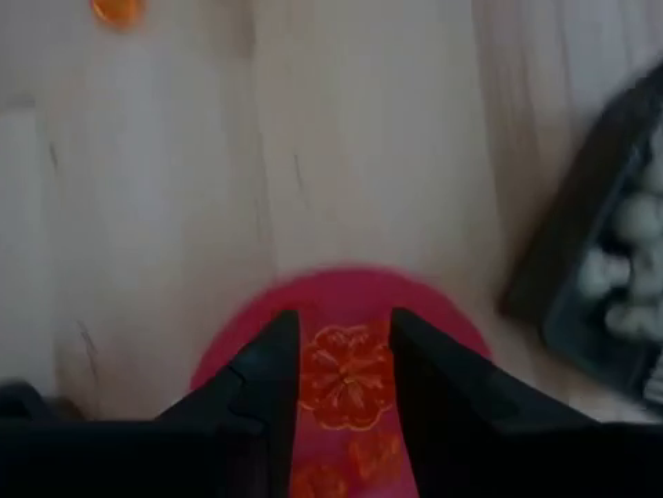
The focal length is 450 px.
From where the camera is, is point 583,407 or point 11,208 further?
point 583,407

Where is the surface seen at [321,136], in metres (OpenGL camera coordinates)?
(-0.005, 0.051, -0.206)

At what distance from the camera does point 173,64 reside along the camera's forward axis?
191 mm

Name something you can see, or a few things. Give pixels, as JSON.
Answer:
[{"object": "orange trinket", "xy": [343, 368]}]

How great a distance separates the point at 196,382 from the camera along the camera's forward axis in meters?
0.183

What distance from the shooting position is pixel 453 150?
0.735ft

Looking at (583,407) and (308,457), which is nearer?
(308,457)

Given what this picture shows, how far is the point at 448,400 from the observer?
7.0cm

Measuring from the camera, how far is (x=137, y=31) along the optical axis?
0.187 meters

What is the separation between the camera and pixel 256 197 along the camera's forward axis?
0.644ft

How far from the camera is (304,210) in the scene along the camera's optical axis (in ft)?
0.661

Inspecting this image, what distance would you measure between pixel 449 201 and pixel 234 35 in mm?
126

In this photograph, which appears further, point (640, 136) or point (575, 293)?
point (575, 293)

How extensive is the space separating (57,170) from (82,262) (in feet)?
0.127

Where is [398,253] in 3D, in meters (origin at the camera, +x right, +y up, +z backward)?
(0.030, -0.002, -0.212)

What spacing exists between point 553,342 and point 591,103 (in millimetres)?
147

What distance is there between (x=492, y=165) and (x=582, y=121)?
0.196 feet

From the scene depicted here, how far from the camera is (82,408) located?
0.171m
